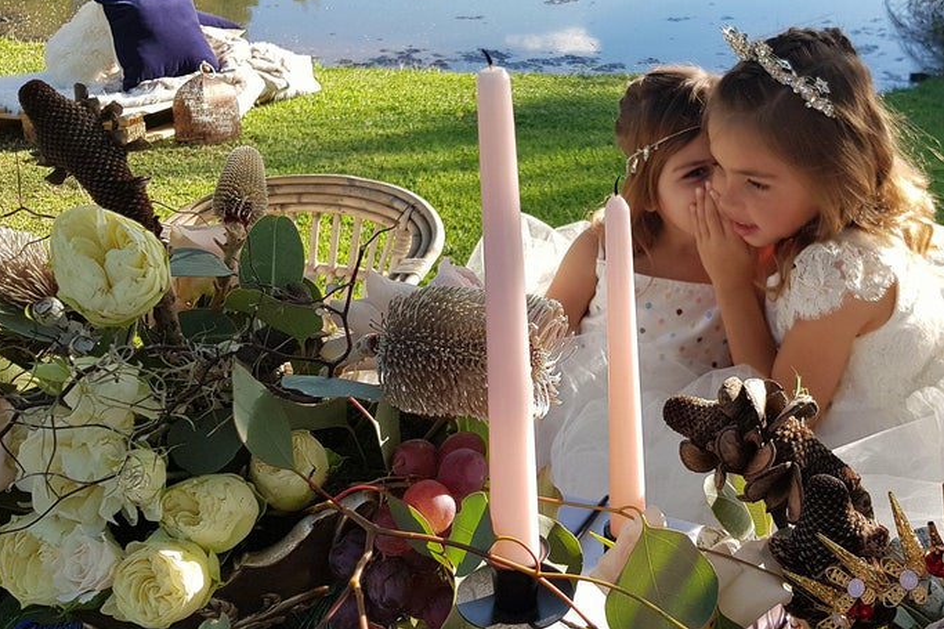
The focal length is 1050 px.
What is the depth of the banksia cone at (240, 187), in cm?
84.3
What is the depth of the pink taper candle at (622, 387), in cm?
63.6
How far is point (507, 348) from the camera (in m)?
0.544
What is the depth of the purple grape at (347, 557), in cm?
71.4
